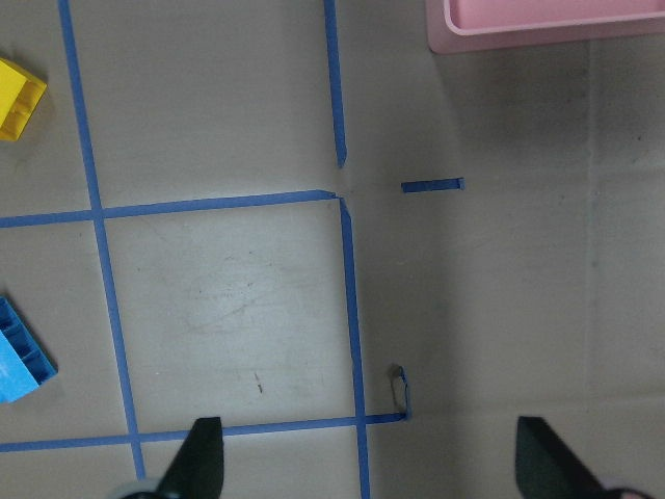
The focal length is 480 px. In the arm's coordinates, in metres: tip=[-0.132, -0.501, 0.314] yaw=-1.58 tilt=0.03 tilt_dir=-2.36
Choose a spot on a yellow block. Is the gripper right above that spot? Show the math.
Yellow block: at (22, 88)
Where the gripper would land: (344, 267)
Gap right in the image ≈ -0.279 m
Gap up in the image ≈ 0.169 m
Image right, in the arm's axes = (cos(yaw), sin(yaw)) = (cos(-1.58), sin(-1.58)) = (-0.009, -1.000)
Image up, in the arm's axes = (-sin(yaw), cos(yaw)) = (1.000, -0.009)
Move = gap right × image right + gap up × image up = -0.279 × (-0.009, -1.000) + 0.169 × (1.000, -0.009) = (0.172, 0.277) m
Goal = tip + move = (-0.132, -0.501) + (0.172, 0.277) = (0.040, -0.224) m
Distance to move = √(0.172² + 0.277²) = 0.326 m
Lined up (within 0.02 m)? 0.326 ≥ 0.02, so no
